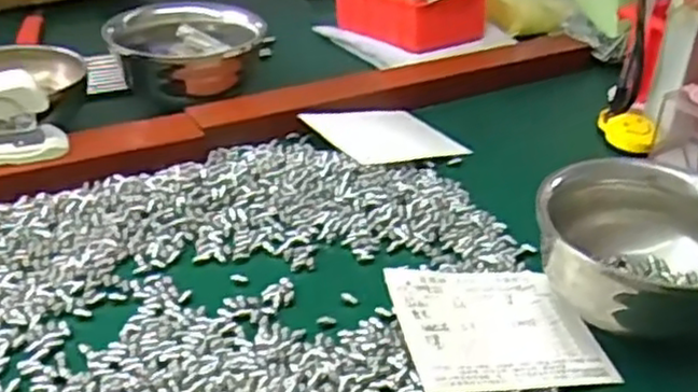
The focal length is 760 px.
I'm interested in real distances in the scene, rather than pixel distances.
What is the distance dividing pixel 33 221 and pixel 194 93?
0.172 metres

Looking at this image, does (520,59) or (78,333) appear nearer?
(78,333)

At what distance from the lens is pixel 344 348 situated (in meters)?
0.398

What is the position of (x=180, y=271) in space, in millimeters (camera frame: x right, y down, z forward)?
(-101, 46, 461)

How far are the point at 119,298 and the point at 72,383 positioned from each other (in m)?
0.069

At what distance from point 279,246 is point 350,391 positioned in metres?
0.137

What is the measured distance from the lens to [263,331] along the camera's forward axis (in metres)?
0.413

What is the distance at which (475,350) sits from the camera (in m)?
0.390

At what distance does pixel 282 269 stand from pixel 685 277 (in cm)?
23.7

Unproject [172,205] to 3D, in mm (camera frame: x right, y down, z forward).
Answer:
(-115, 6, 504)

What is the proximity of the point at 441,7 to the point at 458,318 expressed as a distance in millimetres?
389

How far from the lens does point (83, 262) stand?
0.462 meters

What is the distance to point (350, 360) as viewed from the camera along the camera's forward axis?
0.389m

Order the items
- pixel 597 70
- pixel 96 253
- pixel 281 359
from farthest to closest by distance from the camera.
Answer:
1. pixel 597 70
2. pixel 96 253
3. pixel 281 359

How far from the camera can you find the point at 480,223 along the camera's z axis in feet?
1.648

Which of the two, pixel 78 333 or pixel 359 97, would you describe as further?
pixel 359 97

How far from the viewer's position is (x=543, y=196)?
16.25 inches

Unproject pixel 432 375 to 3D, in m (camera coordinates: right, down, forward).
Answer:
(0.041, 0.088, 0.369)

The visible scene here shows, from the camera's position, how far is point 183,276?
1.499 ft

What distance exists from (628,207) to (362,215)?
0.557 ft

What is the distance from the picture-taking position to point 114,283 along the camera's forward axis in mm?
447

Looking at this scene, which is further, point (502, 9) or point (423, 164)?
point (502, 9)

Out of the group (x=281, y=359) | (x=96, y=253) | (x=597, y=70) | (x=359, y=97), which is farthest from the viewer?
(x=597, y=70)
